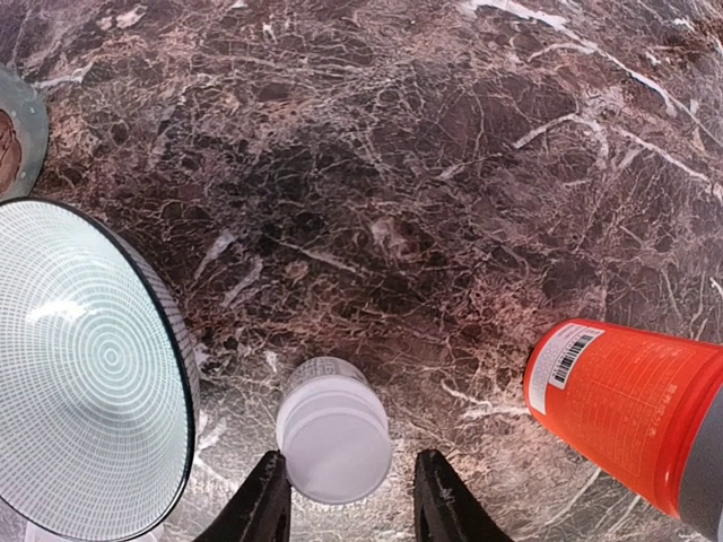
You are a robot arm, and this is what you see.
Tell me which of pixel (325, 391) and pixel (412, 357) is more distant from the lens. -> pixel (412, 357)
Tell me which of pixel (489, 165) and pixel (601, 326) is more distant from the lens. -> pixel (489, 165)
Tell me which of pixel (96, 367) and pixel (604, 234) is more distant from the lens. -> pixel (604, 234)
